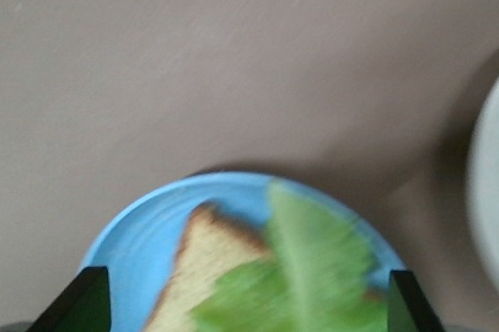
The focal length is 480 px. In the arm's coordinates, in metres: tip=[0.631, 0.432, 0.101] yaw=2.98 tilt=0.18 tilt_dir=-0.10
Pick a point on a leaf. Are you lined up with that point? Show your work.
Leaf: at (289, 327)
Where the gripper would land: (287, 211)
Offset right in the picture ~ 0.001 m
Offset up in the picture ~ -0.057 m
Picture right, in the arm's axes = (cos(yaw), sin(yaw)) = (cos(2.98), sin(2.98)) = (-0.987, 0.161)
Picture up, in the arm's axes = (-sin(yaw), cos(yaw)) = (-0.161, -0.987)
Move = offset right * picture right + offset up * picture up = 0.001 * (-0.987, 0.161) + (-0.057) * (-0.161, -0.987) = (0.008, 0.056) m
Target = tip + move = (0.631, 0.432) + (0.008, 0.056) = (0.639, 0.488) m
Distance to move = sqrt(0.008**2 + 0.056**2) = 0.057 m
Lined up (within 0.02 m)? 0.057 >= 0.02, so no
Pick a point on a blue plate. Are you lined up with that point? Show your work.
Blue plate: at (137, 246)
Where the gripper would land: (287, 211)
Offset right in the picture ~ -0.093 m
Offset up in the picture ~ -0.033 m
Picture right, in the arm's axes = (cos(yaw), sin(yaw)) = (cos(2.98), sin(2.98)) = (-0.987, 0.161)
Picture up, in the arm's axes = (-sin(yaw), cos(yaw)) = (-0.161, -0.987)
Move = offset right * picture right + offset up * picture up = -0.093 * (-0.987, 0.161) + (-0.033) * (-0.161, -0.987) = (0.097, 0.018) m
Target = tip + move = (0.631, 0.432) + (0.097, 0.018) = (0.728, 0.450) m
Distance to move = sqrt(0.097**2 + 0.018**2) = 0.099 m
Lined up (within 0.02 m)? 0.099 >= 0.02, so no
